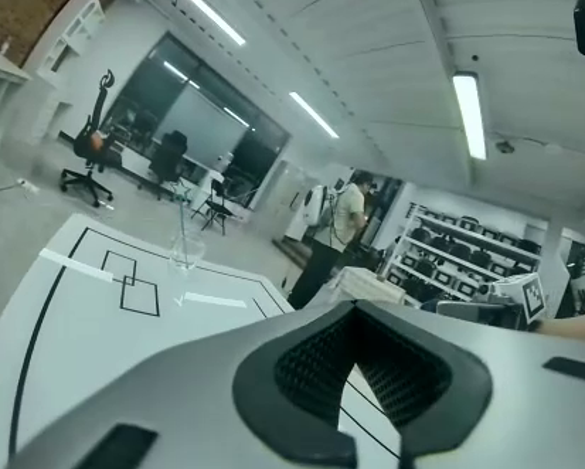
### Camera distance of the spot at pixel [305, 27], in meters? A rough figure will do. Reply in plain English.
The camera is separated from the spot at pixel [305, 27] by 1.9 m.

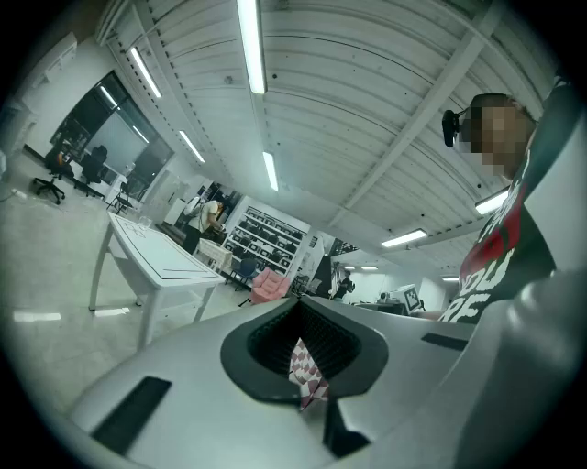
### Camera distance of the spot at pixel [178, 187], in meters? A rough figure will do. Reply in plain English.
The camera is separated from the spot at pixel [178, 187] by 4.1 m.

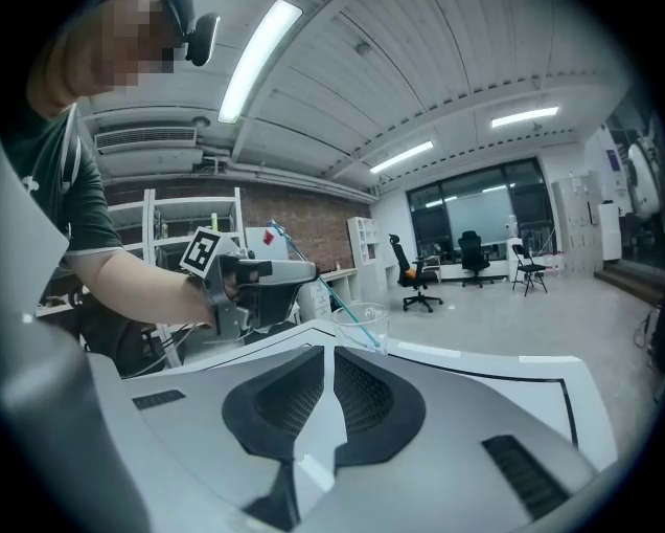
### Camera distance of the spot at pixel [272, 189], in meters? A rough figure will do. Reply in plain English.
The camera is separated from the spot at pixel [272, 189] by 2.7 m.

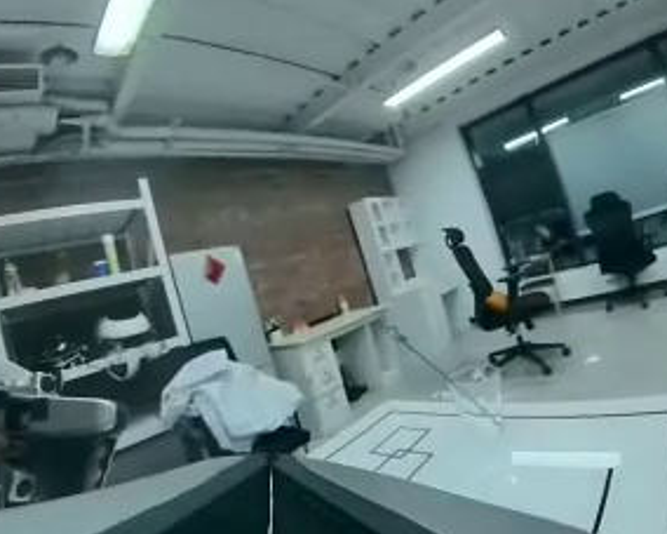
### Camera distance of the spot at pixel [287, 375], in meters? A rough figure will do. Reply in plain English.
The camera is separated from the spot at pixel [287, 375] by 2.8 m.

